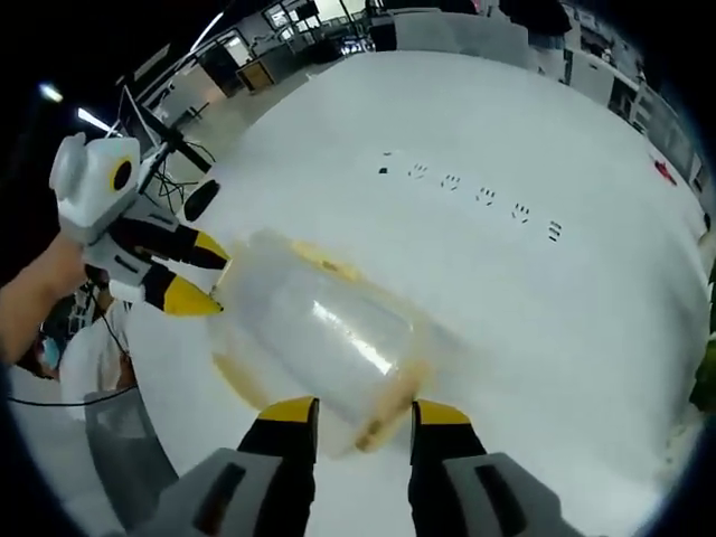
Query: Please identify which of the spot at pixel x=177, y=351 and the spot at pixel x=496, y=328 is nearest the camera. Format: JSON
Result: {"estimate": "spot at pixel x=496, y=328"}
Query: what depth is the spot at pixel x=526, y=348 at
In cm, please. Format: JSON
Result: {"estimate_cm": 15.8}
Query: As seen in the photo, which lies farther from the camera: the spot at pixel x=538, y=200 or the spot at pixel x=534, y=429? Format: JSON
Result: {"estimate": "spot at pixel x=538, y=200"}
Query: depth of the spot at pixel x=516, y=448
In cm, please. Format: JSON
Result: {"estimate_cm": 13.0}
